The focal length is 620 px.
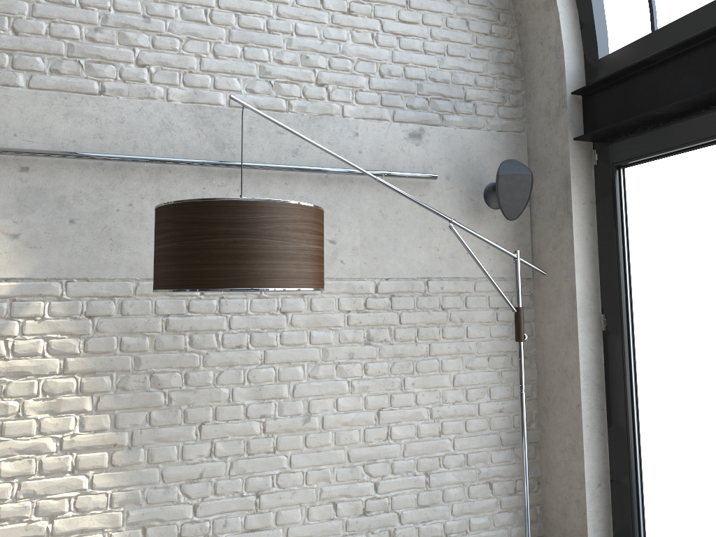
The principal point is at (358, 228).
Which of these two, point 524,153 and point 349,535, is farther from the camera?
point 524,153

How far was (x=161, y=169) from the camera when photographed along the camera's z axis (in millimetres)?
2708

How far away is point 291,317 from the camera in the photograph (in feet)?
9.32

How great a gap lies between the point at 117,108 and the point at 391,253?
1409 millimetres

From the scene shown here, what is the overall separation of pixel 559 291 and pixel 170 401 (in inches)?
75.1

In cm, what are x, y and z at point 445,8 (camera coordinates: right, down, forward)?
(46, -117, 329)

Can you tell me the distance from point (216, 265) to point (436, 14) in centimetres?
210

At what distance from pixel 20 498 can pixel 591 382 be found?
2.51 metres

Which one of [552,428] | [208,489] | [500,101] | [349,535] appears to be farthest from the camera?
[500,101]

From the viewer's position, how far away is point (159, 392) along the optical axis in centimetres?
261

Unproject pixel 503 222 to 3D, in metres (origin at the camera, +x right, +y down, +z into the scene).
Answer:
(0.77, -0.03, 3.27)

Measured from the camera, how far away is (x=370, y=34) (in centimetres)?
313

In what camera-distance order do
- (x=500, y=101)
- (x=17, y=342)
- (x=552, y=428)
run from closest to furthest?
(x=17, y=342) < (x=552, y=428) < (x=500, y=101)

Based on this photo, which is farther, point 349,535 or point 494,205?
point 494,205

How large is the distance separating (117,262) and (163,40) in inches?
39.6

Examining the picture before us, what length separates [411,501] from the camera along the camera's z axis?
9.64 feet

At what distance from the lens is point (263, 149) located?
9.42ft

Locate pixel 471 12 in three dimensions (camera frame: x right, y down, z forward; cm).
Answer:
(61, -116, 334)

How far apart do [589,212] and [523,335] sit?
730 millimetres

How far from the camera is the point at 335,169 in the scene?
115 inches

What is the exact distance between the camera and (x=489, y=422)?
10.3ft

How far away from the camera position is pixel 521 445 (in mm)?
2757
